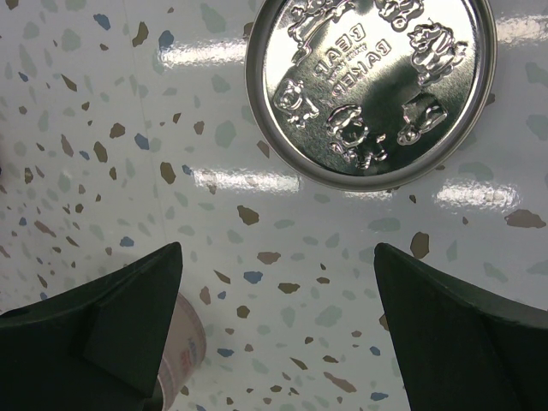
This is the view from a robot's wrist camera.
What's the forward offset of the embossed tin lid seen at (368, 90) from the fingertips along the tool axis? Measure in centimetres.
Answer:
I'd say 10.3 centimetres.
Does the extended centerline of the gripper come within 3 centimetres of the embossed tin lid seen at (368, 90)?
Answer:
No
